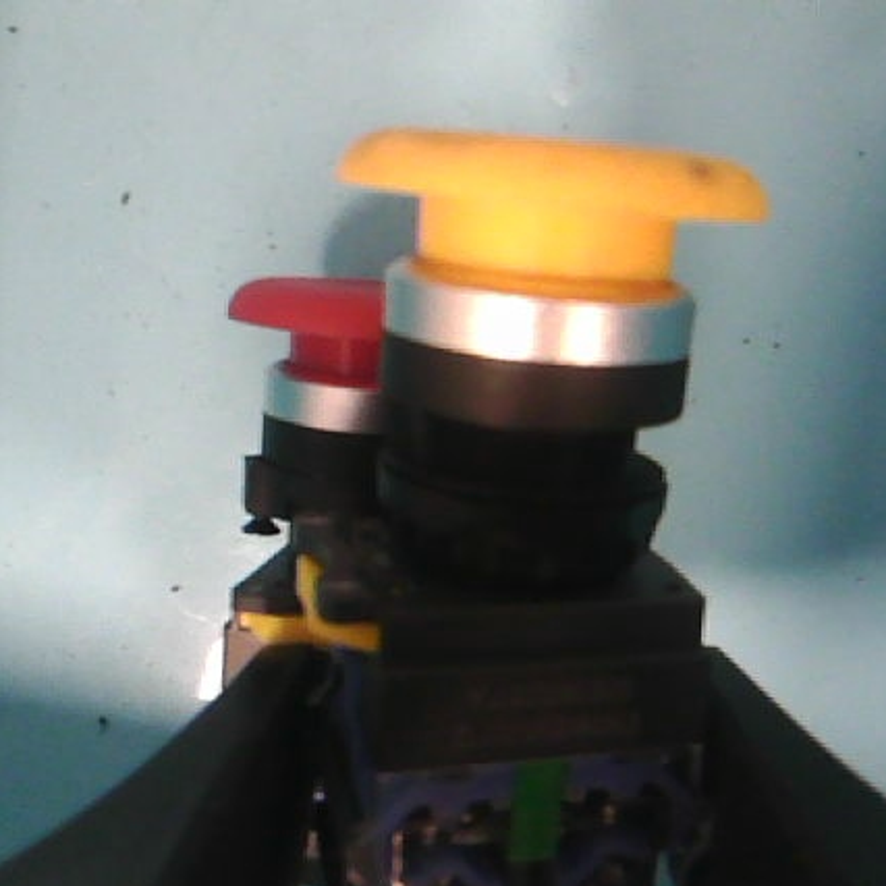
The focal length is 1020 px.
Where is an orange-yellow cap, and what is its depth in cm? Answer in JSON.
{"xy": [550, 212], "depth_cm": 8.7}
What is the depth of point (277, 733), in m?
0.094
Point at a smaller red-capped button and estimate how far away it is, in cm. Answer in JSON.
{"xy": [330, 316], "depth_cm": 11.4}
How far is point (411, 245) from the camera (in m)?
0.161
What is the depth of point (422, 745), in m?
0.089
